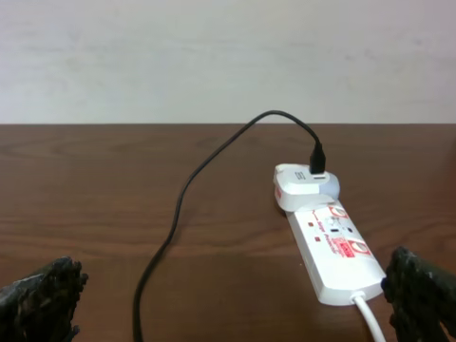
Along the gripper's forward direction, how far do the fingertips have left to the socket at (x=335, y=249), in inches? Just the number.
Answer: 6.5
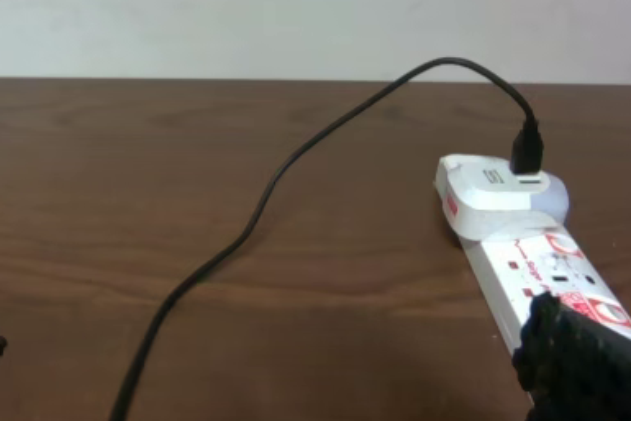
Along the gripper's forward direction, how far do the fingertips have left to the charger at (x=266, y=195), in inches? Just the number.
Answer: 11.7
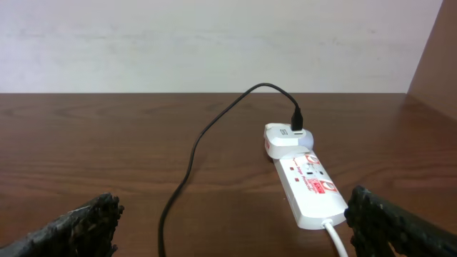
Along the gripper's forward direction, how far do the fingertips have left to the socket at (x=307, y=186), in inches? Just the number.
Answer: 6.5
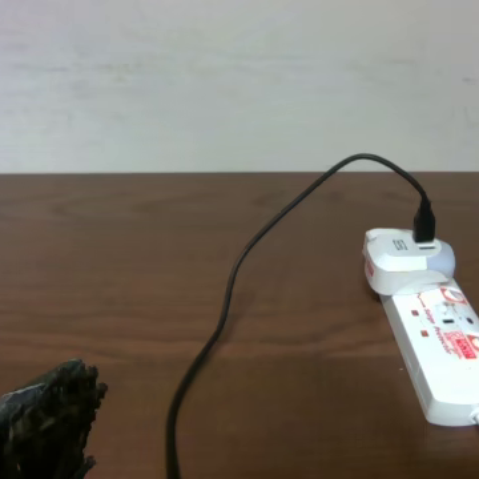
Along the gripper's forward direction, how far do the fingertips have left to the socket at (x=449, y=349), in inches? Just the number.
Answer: 6.5
